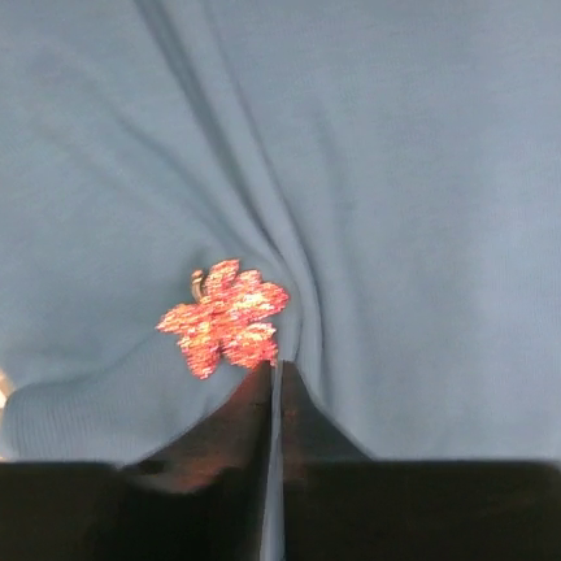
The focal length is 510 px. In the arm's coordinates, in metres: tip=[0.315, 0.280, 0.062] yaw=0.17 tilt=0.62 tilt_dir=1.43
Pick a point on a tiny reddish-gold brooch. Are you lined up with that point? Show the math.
Tiny reddish-gold brooch: at (221, 325)
Going straight down, the gripper lands at: (256, 330)
Gap right in the image ≈ -0.012 m
Gap up in the image ≈ 0.002 m
Image right, in the arm's axes = (cos(yaw), sin(yaw)) = (cos(0.17), sin(0.17)) = (0.986, 0.169)
Image up, in the arm's axes = (-sin(yaw), cos(yaw)) = (-0.169, 0.986)
Move = gap right × image right + gap up × image up = -0.012 × (0.986, 0.169) + 0.002 × (-0.169, 0.986) = (-0.012, 0.000) m
Goal = tip + move = (0.315, 0.280) + (-0.012, 0.000) = (0.303, 0.280) m
Length of the move = √((-0.012)² + 0.000²) = 0.012 m
Lined up (within 0.02 m)? 0.012 < 0.02, so yes
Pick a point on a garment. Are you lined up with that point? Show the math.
Garment: at (460, 175)
Going straight down, the gripper lands at: (256, 330)
Gap right in the image ≈ 0.079 m
Gap up in the image ≈ 0.053 m
Image right, in the arm's axes = (cos(yaw), sin(yaw)) = (cos(0.17), sin(0.17)) = (0.986, 0.169)
Image up, in the arm's axes = (-sin(yaw), cos(yaw)) = (-0.169, 0.986)
Move = gap right × image right + gap up × image up = 0.079 × (0.986, 0.169) + 0.053 × (-0.169, 0.986) = (0.069, 0.066) m
Goal = tip + move = (0.315, 0.280) + (0.069, 0.066) = (0.384, 0.346) m
Length of the move = √(0.069² + 0.066²) = 0.095 m
Lined up (within 0.02 m)? 0.095 ≥ 0.02, so no
